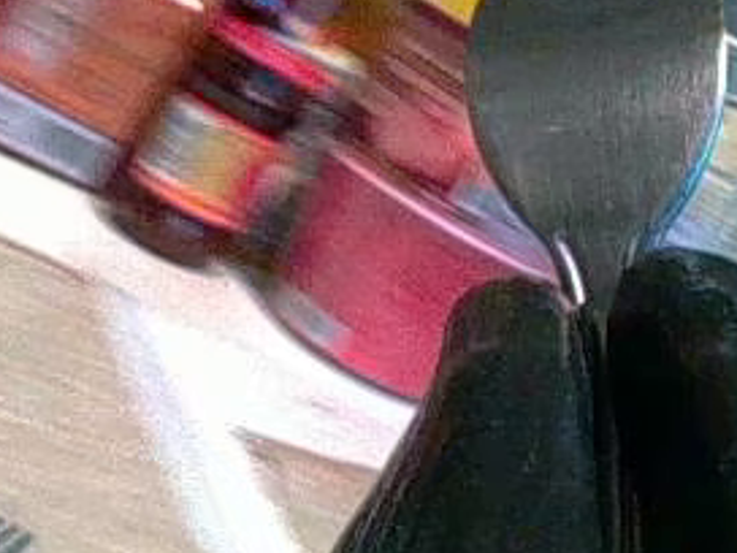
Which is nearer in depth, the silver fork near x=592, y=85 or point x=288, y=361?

The silver fork near x=592, y=85

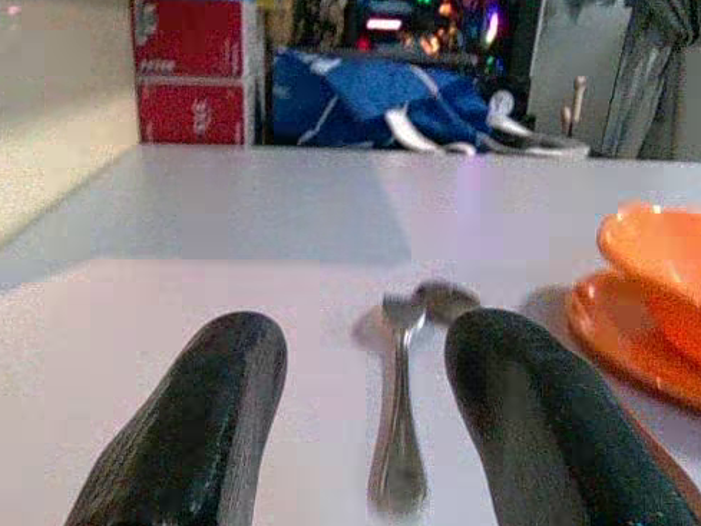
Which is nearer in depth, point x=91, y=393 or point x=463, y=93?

Point x=91, y=393

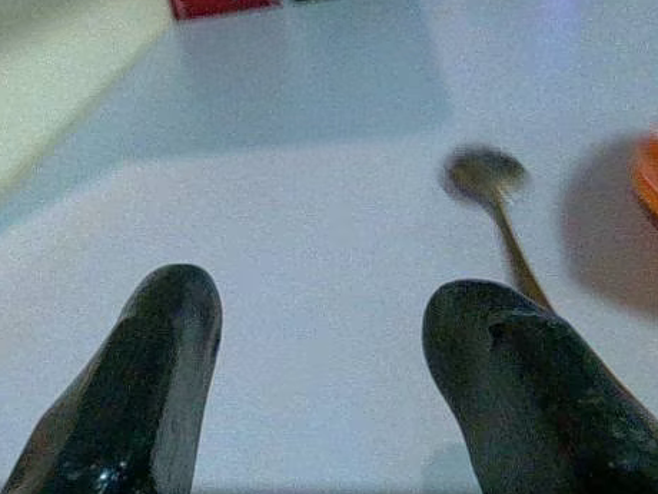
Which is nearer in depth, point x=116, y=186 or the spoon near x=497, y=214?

The spoon near x=497, y=214

